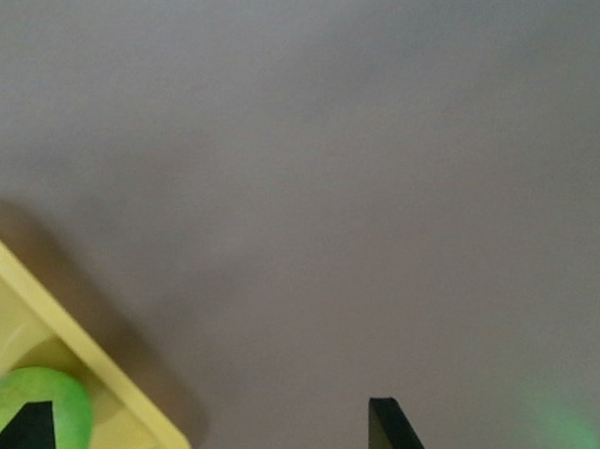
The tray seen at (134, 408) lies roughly 9 inches from the fingertips.
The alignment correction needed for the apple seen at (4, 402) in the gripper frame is 6 inches to the left and 3 inches down.
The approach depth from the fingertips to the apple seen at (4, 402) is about 6 inches.
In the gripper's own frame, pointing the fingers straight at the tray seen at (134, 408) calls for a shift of 3 inches to the left and 4 inches down.
